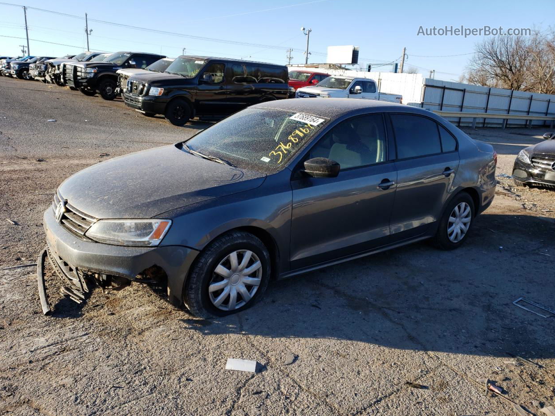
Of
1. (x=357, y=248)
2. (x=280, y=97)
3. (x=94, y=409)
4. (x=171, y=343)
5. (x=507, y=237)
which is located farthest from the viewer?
(x=280, y=97)

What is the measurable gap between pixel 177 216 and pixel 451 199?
343 centimetres

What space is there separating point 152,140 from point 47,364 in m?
9.15

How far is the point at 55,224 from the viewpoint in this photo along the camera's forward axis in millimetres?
3767

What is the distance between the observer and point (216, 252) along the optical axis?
138 inches

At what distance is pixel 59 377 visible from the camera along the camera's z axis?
290 centimetres

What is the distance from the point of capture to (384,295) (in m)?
4.41

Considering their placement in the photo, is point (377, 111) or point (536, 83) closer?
point (377, 111)

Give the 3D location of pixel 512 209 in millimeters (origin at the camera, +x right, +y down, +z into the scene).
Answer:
(3912, 30, 7845)

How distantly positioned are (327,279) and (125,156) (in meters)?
2.38

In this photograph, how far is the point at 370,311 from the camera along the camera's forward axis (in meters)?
4.09

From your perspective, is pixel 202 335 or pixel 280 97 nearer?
pixel 202 335

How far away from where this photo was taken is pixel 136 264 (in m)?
3.28

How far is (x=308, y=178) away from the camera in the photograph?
13.5 feet

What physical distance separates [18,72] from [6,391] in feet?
104

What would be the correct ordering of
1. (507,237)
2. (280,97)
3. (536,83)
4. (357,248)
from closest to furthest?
(357,248), (507,237), (280,97), (536,83)

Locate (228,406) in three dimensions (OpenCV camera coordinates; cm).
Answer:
(-29, 118, 278)

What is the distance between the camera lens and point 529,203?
8.44 metres

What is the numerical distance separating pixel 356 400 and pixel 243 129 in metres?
2.87

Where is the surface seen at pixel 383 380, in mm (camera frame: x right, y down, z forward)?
(710, 1157, 3154)

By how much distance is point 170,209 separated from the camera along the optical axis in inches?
135

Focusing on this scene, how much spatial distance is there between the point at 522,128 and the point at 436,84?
761cm
